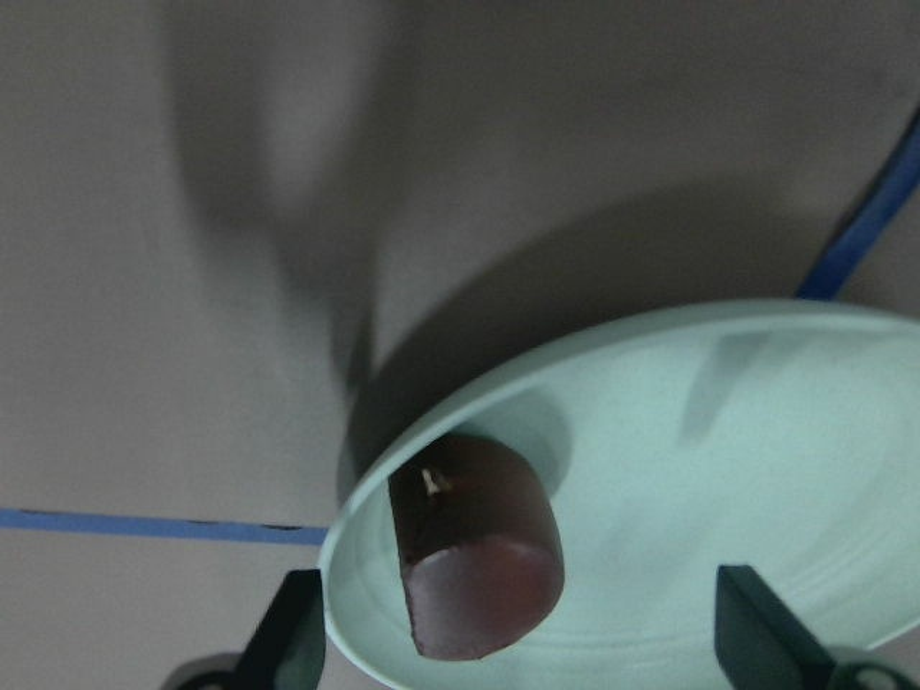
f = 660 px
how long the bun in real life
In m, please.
0.058 meters
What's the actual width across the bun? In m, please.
0.039 meters
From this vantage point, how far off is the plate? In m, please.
0.193 meters
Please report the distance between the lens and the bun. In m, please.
0.144 meters
